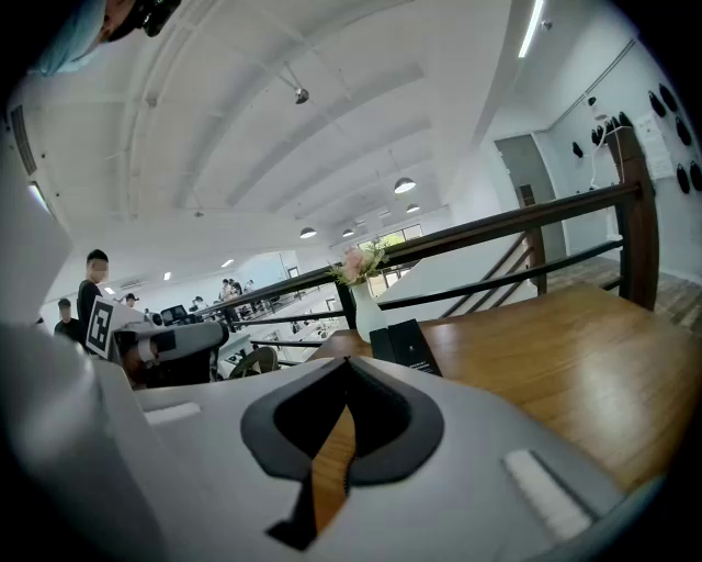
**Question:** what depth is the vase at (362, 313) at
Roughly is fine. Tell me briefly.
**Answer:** The vase at (362, 313) appears at a camera distance of 23 in.

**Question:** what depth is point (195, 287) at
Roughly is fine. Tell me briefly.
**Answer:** Point (195, 287) appears at a camera distance of 171 in.

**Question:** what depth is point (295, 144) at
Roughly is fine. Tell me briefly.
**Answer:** Point (295, 144) appears at a camera distance of 135 in.

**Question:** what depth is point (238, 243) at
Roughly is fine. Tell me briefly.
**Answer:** Point (238, 243) appears at a camera distance of 204 in.

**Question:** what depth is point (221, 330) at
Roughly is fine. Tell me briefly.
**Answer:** Point (221, 330) appears at a camera distance of 6 in.

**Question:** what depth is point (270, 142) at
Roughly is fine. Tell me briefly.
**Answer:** Point (270, 142) appears at a camera distance of 121 in.

